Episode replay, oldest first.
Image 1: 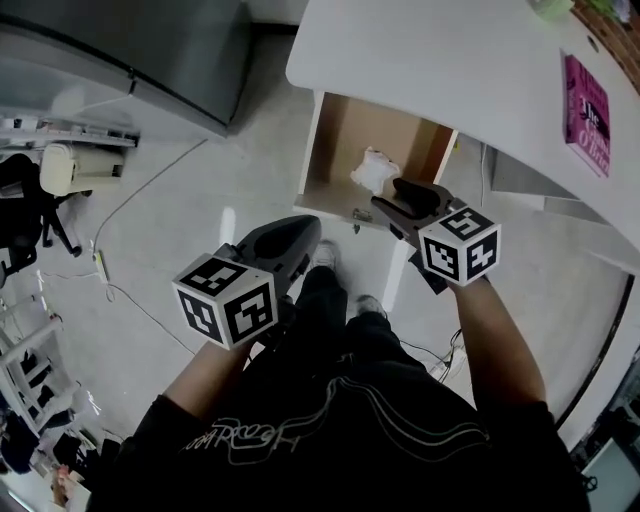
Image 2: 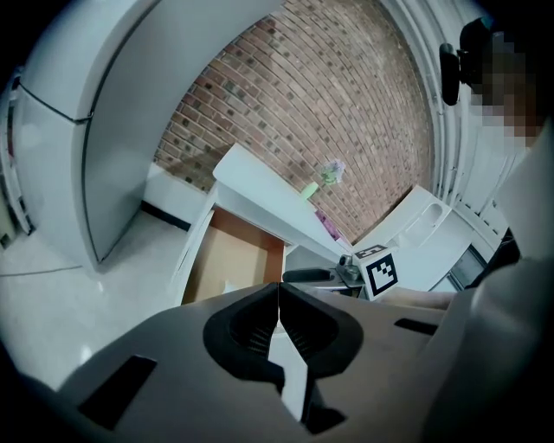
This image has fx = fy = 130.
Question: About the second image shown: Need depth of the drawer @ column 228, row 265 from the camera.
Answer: 426 millimeters

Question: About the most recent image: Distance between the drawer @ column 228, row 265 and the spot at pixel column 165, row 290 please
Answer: 538 millimeters

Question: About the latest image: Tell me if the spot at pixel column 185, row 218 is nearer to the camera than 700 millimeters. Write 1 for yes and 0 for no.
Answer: 0

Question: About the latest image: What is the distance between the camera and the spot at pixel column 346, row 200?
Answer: 1228 millimeters

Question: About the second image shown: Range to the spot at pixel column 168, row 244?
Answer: 747 millimeters

